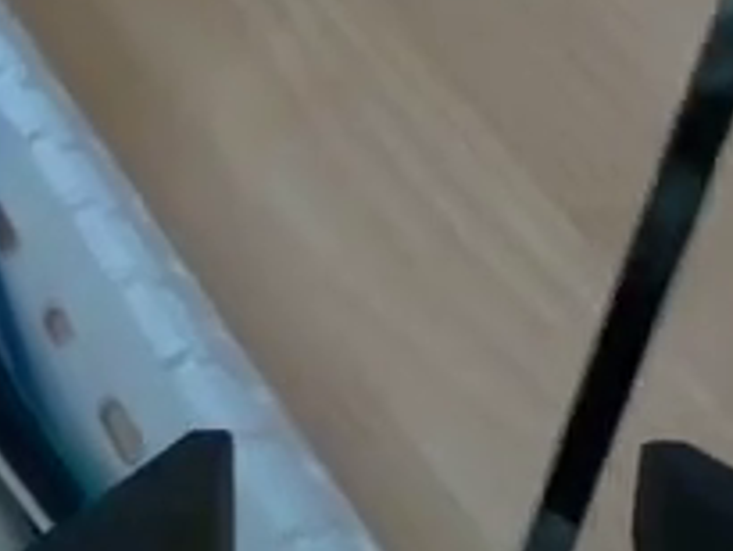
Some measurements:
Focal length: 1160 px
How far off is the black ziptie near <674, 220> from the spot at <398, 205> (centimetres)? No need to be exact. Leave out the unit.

5

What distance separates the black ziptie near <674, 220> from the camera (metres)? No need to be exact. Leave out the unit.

0.19

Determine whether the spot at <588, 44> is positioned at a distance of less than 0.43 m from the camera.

yes

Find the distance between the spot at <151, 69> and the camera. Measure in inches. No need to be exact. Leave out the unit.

9

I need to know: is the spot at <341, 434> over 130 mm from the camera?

yes

